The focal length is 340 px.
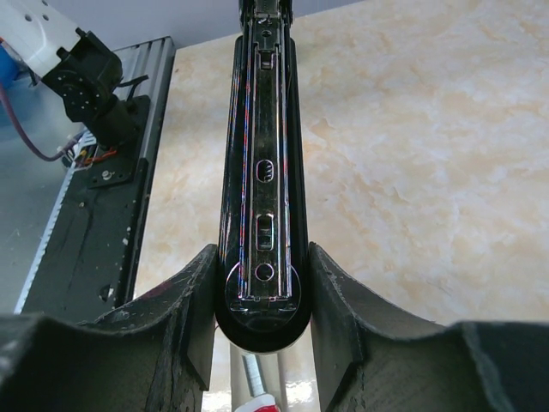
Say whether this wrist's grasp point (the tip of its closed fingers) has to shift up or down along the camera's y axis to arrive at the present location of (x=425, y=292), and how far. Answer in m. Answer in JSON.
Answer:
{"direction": "down", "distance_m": 0.056}

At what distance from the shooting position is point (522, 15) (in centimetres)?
50.5

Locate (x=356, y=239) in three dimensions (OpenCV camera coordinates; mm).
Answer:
(86, 32, 351)

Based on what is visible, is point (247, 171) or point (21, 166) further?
point (21, 166)

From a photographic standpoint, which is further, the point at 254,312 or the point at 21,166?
the point at 21,166

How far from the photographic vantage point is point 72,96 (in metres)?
0.420

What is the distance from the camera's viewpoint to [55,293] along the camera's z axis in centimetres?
38.5

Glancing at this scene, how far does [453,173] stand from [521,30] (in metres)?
0.297

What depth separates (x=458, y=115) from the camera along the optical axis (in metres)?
0.418

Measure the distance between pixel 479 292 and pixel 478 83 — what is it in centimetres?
29.6

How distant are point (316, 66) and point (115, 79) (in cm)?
30.2

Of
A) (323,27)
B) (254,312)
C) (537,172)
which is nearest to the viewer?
(254,312)

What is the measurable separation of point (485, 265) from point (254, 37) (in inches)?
11.24

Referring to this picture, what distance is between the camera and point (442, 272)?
1.026 ft

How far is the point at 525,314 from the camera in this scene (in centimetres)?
27.8

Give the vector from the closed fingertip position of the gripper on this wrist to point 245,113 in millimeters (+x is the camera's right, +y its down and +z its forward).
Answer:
(-9, -62, 0)

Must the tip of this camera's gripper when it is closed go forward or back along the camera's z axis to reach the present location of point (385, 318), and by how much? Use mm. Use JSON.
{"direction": "back", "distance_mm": 76}

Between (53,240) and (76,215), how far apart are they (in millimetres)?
42

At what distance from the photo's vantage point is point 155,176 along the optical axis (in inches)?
18.60

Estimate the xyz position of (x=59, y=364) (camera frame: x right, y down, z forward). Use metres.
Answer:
(-0.020, 0.015, 0.031)

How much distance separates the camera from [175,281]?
0.330 feet

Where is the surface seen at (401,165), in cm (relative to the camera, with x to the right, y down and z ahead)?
(14.9, -5.1, 39.4)

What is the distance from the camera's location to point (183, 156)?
1.589 feet

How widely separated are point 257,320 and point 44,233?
48.0 cm

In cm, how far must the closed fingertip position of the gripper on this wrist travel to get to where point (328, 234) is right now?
22.1

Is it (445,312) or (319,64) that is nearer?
(445,312)

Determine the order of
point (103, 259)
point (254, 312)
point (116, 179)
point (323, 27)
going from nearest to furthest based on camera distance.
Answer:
point (254, 312) < point (103, 259) < point (116, 179) < point (323, 27)
